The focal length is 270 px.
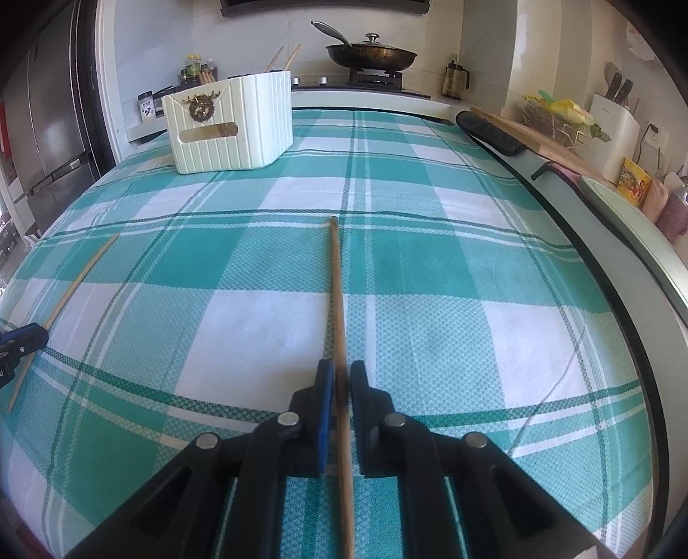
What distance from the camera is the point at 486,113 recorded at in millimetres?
391

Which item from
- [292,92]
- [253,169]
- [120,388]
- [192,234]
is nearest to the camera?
[120,388]

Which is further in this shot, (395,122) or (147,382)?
(395,122)

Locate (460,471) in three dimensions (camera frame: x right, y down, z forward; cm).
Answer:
(3.5, 5.0, 5.8)

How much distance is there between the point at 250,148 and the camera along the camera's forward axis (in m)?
0.271

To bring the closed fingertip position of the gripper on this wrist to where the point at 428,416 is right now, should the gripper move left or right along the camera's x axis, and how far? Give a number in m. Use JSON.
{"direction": "right", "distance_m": 0.042}

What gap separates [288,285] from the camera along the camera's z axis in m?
0.167

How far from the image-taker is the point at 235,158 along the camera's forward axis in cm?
28.0

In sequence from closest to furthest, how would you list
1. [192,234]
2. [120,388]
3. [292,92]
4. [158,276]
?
[120,388] < [158,276] < [192,234] < [292,92]

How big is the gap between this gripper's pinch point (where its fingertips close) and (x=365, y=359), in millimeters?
14

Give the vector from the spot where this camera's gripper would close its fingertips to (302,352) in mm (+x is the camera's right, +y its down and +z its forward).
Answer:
(-21, -8, 7)

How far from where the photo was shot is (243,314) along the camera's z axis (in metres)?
0.151

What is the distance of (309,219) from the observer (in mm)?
217

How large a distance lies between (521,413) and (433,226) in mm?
164

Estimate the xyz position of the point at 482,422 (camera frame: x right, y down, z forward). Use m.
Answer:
(0.072, 0.063, 0.109)

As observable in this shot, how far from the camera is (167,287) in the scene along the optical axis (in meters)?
0.163

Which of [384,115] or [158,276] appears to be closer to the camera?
[158,276]

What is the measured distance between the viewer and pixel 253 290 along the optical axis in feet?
0.537

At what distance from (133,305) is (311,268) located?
5.39 inches

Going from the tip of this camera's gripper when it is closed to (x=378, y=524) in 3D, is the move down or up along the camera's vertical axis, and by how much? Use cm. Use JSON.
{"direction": "down", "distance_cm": 5.9}

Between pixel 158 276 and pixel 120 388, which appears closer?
pixel 120 388

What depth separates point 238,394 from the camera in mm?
119

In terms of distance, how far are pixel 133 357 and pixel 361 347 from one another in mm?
141

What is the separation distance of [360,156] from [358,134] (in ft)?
0.419

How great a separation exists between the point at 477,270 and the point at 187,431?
0.702ft

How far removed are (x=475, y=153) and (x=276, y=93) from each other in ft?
1.197

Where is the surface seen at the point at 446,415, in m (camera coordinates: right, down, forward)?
(0.053, 0.058, 0.113)
